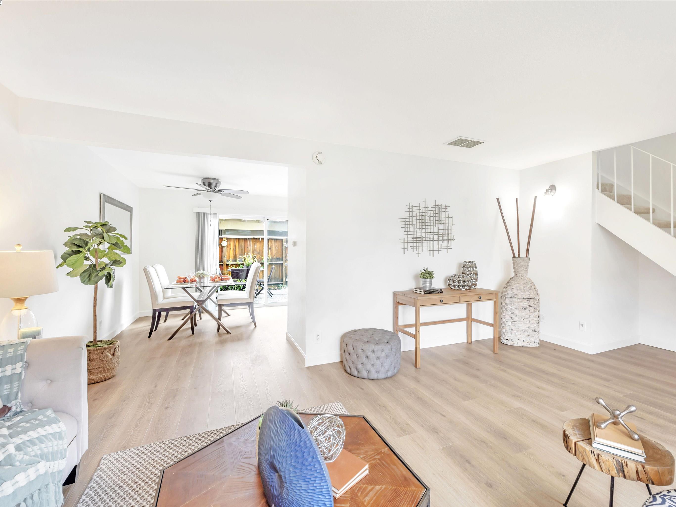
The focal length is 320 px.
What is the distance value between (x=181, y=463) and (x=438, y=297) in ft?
9.22

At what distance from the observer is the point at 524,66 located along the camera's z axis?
2.02 metres

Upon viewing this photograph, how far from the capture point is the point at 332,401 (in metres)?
2.63

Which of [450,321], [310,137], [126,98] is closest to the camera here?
[126,98]

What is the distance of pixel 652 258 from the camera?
10.8 feet

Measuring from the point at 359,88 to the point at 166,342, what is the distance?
4.01 meters

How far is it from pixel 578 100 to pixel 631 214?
189 centimetres

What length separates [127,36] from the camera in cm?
182

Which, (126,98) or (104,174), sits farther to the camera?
(104,174)

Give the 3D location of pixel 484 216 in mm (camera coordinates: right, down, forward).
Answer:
(2074, -520, 4378)

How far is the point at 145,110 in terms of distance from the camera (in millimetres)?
2745

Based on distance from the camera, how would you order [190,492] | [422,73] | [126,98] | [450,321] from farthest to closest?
[450,321]
[126,98]
[422,73]
[190,492]

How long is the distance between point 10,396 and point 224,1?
2.16 m

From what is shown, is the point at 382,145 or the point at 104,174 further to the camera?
the point at 104,174

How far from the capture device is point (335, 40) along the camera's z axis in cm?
180

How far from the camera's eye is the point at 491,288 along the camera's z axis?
446 cm

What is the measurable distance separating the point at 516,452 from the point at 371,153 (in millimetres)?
3082

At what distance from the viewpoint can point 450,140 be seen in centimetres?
338

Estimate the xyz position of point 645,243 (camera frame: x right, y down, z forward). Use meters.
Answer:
(3.40, -0.11, 3.35)

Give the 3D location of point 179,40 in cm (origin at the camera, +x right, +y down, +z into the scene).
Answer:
(-89, -120, 184)

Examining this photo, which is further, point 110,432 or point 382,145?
point 382,145

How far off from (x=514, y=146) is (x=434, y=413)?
118 inches

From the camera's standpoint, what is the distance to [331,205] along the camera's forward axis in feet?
11.7
